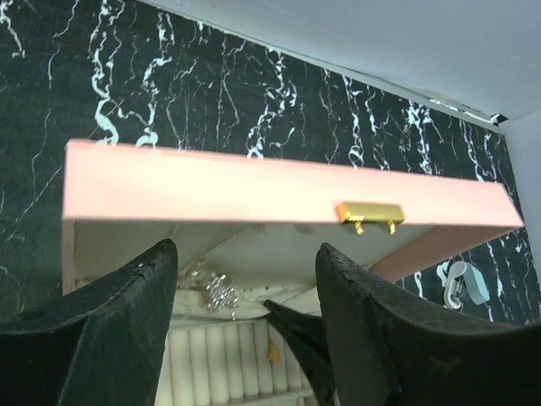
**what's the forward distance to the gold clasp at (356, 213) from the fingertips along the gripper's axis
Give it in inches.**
0.3 in

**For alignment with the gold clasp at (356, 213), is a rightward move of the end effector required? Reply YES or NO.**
YES

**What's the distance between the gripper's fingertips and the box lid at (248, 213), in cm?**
2.6 cm

